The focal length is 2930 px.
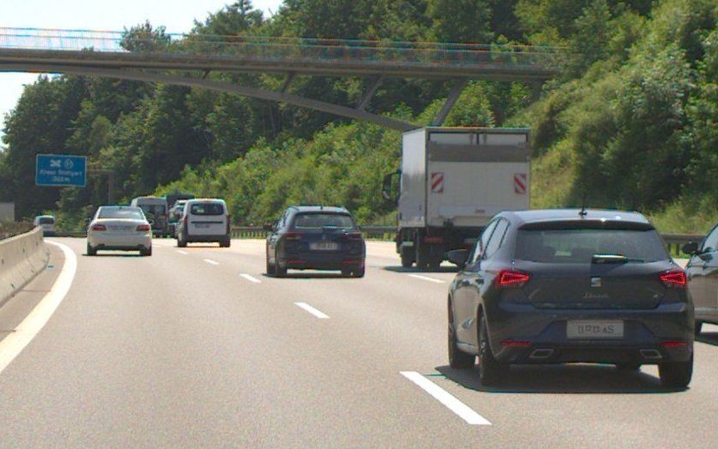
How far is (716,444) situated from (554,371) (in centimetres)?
369

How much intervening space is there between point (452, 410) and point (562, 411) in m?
0.84

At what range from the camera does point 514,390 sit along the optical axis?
23181mm

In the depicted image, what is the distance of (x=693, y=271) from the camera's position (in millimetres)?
21849

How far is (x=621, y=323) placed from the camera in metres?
21.8

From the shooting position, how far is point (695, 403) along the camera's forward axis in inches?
866

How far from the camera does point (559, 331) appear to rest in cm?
2177

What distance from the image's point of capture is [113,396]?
72.0 ft

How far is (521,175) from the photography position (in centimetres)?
6436

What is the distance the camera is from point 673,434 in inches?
748

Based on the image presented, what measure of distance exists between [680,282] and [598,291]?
2.04 ft

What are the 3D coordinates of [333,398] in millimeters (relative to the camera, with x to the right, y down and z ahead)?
(-195, 1304, 22079)

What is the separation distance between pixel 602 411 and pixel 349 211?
36832mm

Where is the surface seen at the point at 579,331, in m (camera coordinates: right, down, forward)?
(1.64, 0.79, 21.84)

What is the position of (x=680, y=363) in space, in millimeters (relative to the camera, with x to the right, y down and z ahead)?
(2414, 1032, 22065)

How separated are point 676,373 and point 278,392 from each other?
3092 mm

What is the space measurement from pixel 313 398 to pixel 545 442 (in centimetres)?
410

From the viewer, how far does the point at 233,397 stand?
22.2m
